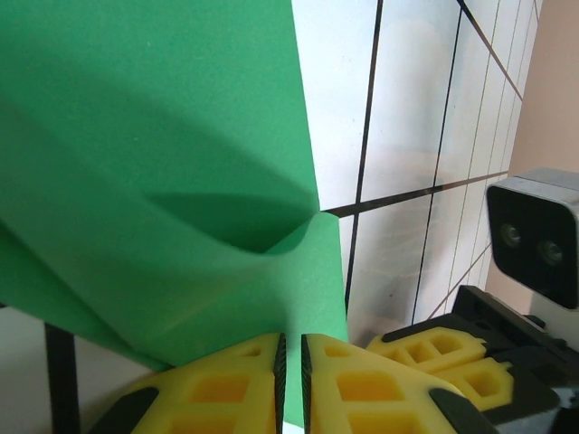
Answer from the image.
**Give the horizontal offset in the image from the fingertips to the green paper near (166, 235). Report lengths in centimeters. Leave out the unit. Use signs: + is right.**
-2.2

